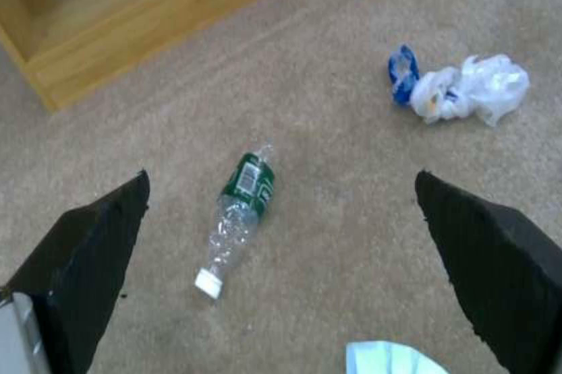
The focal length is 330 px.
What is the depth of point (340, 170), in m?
0.445
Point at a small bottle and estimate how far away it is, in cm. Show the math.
Pixel: (244, 198)
Edge pixels: (216, 208), (254, 229)
Span in pixels = √((254 - 216)² + (229 - 208)²) = 43 px
Real span ≈ 5.0 cm
Depth = focal length × real span / span in pixels = 330 × 5.0 / 43 = 38.4 cm
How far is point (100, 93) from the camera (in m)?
0.661
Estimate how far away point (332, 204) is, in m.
0.422
